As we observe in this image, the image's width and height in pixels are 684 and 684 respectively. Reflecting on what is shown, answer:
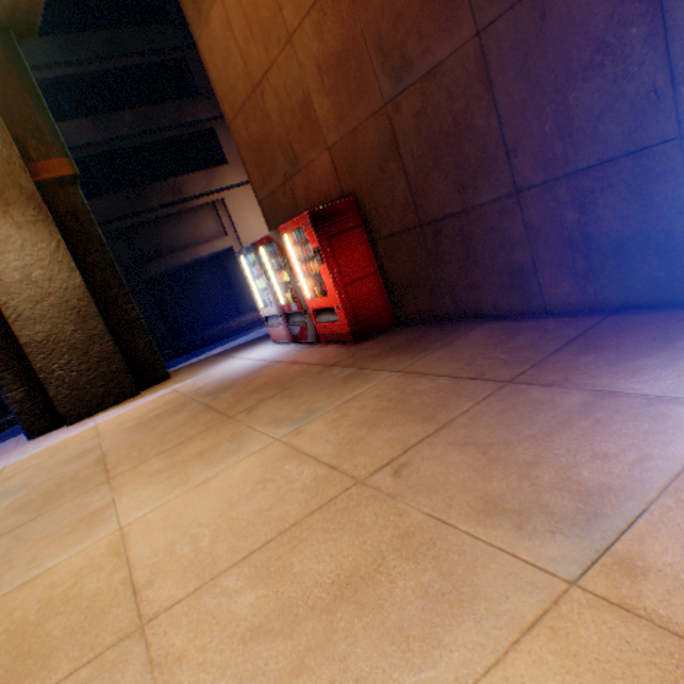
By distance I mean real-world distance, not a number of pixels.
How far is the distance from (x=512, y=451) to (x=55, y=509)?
14.9 ft

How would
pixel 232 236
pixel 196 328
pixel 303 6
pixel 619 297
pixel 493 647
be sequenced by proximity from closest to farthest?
1. pixel 493 647
2. pixel 619 297
3. pixel 303 6
4. pixel 232 236
5. pixel 196 328

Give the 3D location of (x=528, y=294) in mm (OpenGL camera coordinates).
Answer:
(2060, 502, -5216)

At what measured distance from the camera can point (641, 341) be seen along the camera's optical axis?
360 centimetres

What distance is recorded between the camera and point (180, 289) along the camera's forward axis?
24372 millimetres

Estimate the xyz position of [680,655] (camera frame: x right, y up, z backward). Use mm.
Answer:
(1023, -952, -1349)

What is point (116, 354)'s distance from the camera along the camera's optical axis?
9.62m

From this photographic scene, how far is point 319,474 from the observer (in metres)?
3.33

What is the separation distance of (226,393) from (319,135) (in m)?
4.13

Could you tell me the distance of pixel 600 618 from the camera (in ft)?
5.08

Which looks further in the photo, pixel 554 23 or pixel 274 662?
pixel 554 23

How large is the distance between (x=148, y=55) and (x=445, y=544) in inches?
956

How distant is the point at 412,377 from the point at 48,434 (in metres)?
8.25

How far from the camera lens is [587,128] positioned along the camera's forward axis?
409cm

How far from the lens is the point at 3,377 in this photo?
900 cm

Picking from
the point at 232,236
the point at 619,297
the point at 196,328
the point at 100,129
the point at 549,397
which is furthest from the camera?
the point at 196,328

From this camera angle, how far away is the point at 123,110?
2023 centimetres

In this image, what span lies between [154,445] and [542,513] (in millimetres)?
4818

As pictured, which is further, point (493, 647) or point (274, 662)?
point (274, 662)

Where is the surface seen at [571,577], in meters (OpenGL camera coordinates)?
(0.89, -0.92, -1.75)

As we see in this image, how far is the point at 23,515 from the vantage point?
484cm

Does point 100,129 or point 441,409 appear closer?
point 441,409

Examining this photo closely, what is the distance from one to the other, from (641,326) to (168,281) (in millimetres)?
23405
